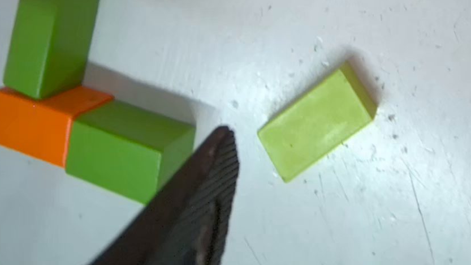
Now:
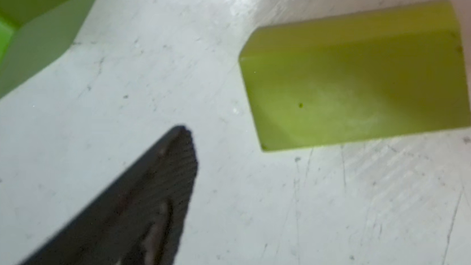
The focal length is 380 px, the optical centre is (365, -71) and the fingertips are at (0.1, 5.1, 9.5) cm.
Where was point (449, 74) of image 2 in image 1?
[348, 95]
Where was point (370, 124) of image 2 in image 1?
[326, 140]
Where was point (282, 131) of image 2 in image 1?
[288, 164]
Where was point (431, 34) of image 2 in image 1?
[337, 77]
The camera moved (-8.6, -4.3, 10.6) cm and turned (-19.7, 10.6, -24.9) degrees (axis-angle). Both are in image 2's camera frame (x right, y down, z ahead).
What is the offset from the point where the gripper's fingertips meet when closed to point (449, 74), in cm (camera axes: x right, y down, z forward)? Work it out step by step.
Match in image 1: (348, 95)
Lens distortion: small
Corrected for the turn = (348, 95) rotated by (19.7, -10.6, 24.9) degrees = (243, -74)
Disparity in x = 243 - 449 = -206 px
Pixels from centre = 243 - 365 = -122 px
Depth = (focal length * move right - pixels from centre * move ahead) / disparity = (380 * (-8.6) - (-122) * 10.6) / (-206) = (-3268 - (-1293.2)) / (-206) = -1974.8 / (-206) = 9.6 cm
Right of the camera ≈ 2.1 cm
Down from the camera ≈ 3.4 cm
Offset = (right, down, depth) - fingertips = (2.1, 3.4, 9.6) - (0.1, 5.1, 9.5) = (2.0, -1.7, 0.1) cm
If I closed now, would that point be between the fingertips? maybe
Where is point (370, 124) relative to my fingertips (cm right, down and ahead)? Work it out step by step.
Match in image 1: (326, 140)
Lens distortion: small
Corrected for the turn = (326, 140) rotated by (19.7, -10.6, 24.9) degrees = (208, -46)
Disparity in y = -46 - 124 = -170 px
Pixels from centre = -46 - (-71) = 25 px
Depth = (focal length * move down - pixels from centre * move ahead) / disparity = (380 * (-4.3) - 25 * 10.6) / (-170) = (-1634 - 265) / (-170) = -1899 / (-170) = 11.2 cm
Right of the camera ≈ 0.1 cm
Down from the camera ≈ 5.3 cm
Offset = (right, down, depth) - fingertips = (0.1, 5.3, 11.2) - (0.1, 5.1, 9.5) = (0.0, 0.2, 1.7) cm
If I closed now, would that point be between the fingertips? maybe
